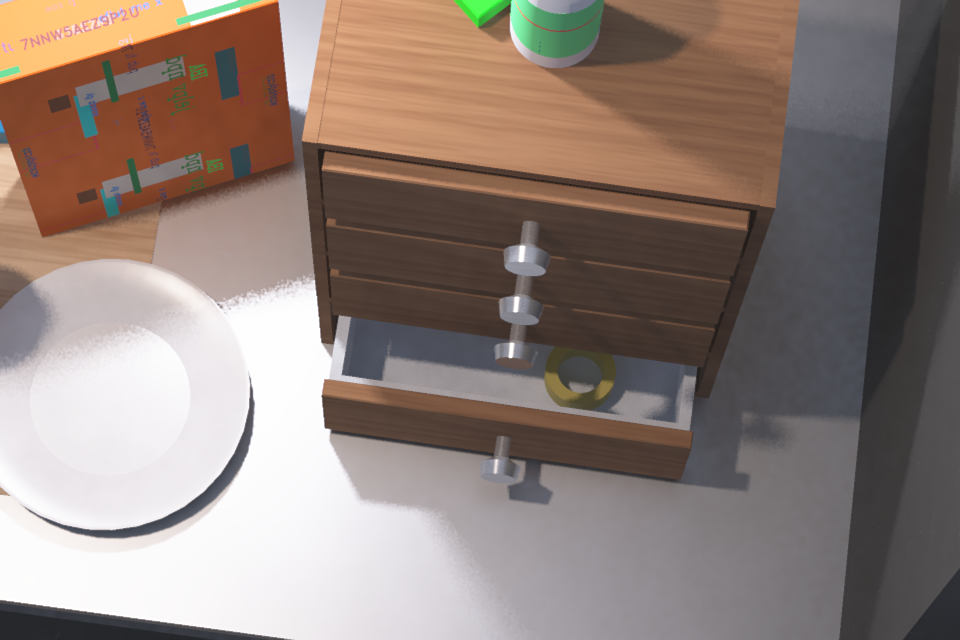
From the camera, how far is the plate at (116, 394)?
1.98 meters
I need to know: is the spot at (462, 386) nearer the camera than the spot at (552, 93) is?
nope
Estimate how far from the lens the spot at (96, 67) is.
1.78 meters
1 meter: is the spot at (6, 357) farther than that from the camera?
yep
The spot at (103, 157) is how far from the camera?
1.92 meters
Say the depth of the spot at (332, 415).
1.93 meters
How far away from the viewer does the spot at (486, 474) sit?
1.91 meters
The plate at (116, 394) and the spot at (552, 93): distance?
0.47 meters
